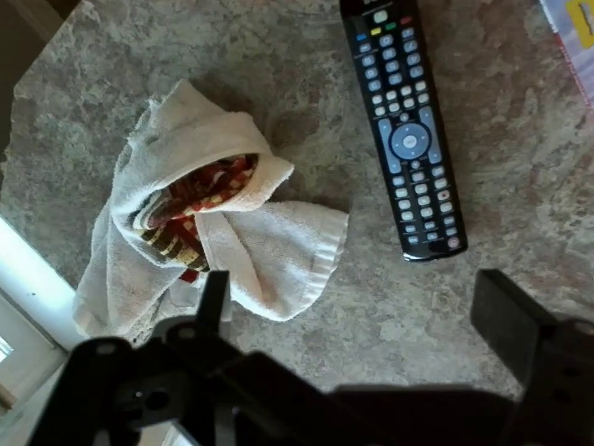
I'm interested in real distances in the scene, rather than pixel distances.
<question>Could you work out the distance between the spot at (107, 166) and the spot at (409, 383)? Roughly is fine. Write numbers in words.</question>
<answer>thirty-four centimetres</answer>
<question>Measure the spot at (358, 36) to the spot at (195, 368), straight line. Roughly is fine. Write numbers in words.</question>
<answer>twenty-five centimetres</answer>
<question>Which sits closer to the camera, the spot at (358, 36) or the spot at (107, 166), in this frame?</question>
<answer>the spot at (358, 36)</answer>
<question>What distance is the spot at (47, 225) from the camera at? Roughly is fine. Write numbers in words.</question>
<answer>forty-three centimetres</answer>
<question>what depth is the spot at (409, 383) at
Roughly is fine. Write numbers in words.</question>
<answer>forty-four centimetres</answer>
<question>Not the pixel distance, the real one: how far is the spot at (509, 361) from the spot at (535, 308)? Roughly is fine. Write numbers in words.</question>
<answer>two centimetres</answer>
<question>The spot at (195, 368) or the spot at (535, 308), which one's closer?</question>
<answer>the spot at (195, 368)</answer>
